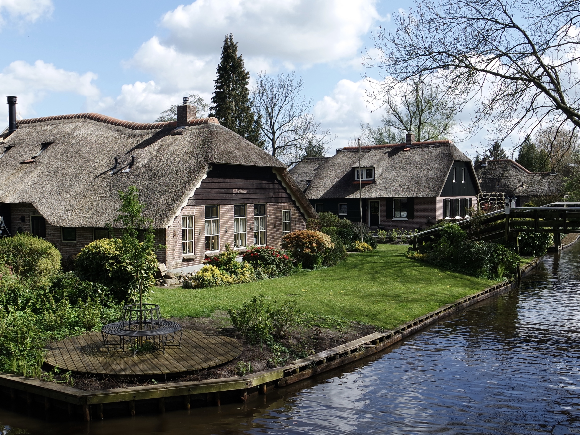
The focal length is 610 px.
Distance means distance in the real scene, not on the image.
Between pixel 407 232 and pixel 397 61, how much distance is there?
17.6m

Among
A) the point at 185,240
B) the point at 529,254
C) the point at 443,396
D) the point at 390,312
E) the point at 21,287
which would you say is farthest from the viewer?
the point at 529,254

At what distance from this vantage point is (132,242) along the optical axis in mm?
11810

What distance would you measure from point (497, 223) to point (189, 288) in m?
16.5

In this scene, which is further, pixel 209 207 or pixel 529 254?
pixel 529 254

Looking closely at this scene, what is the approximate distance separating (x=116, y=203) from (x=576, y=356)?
14.9 m

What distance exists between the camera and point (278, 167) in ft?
86.6

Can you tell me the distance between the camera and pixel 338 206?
45.7 m

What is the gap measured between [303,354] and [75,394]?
5137 millimetres

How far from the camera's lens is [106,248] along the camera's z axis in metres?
16.2

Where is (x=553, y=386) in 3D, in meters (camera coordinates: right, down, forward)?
(5.25, 3.41, 12.82)

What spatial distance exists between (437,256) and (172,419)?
62.9ft

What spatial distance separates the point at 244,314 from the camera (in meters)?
13.6

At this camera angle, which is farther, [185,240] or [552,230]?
[552,230]

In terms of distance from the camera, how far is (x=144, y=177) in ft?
74.4

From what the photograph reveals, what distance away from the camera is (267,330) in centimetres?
1325

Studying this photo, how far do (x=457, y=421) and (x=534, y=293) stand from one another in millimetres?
14457

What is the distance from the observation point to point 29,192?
23.4 metres

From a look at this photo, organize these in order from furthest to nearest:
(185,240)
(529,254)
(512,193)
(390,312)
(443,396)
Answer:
(512,193) → (529,254) → (185,240) → (390,312) → (443,396)

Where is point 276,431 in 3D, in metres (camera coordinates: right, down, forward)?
(-0.23, 3.54, 9.90)

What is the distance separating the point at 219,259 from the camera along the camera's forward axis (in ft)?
73.2

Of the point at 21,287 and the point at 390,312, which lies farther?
the point at 390,312

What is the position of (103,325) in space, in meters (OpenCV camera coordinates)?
(-4.09, 2.38, 12.85)
